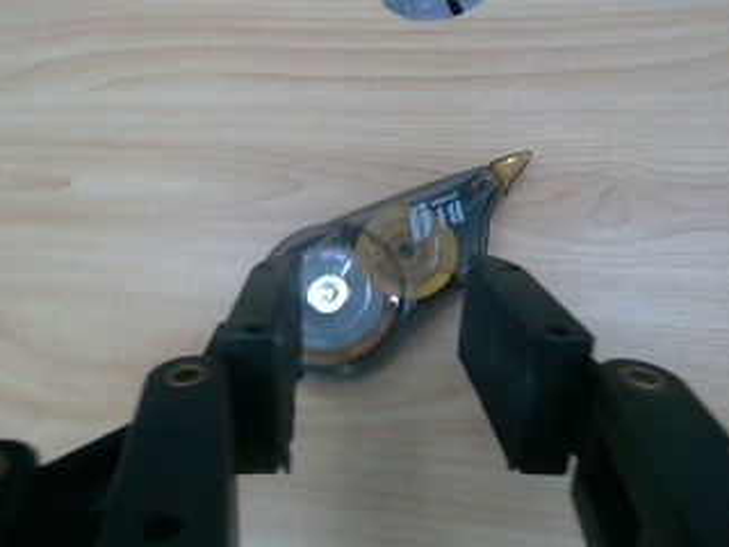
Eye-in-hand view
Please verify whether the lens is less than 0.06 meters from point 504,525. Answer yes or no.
No
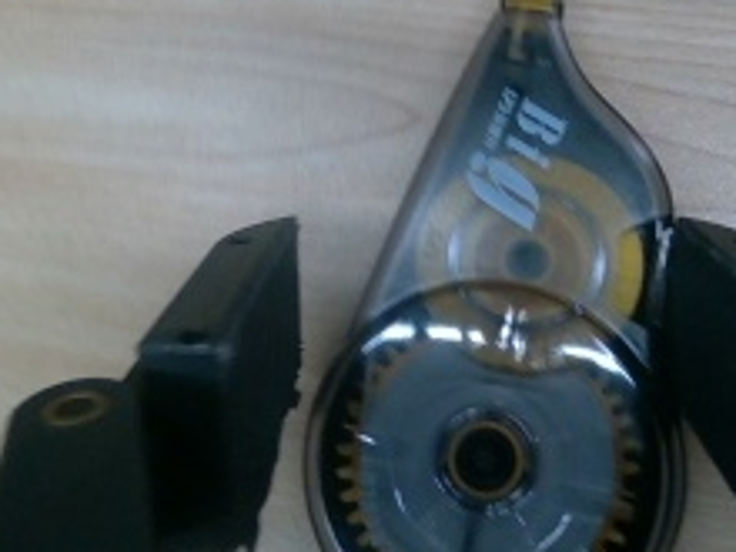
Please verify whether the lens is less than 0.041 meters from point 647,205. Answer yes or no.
No
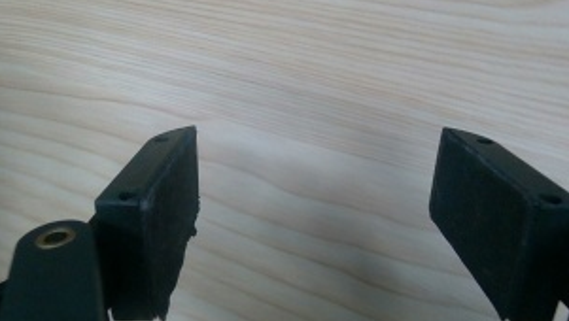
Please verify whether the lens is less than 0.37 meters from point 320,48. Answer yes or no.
Yes
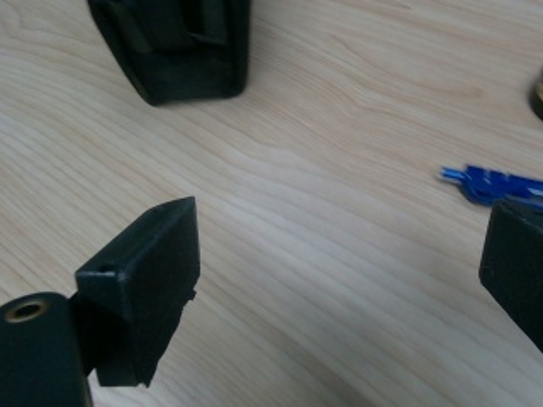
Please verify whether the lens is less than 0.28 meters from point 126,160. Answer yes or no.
Yes
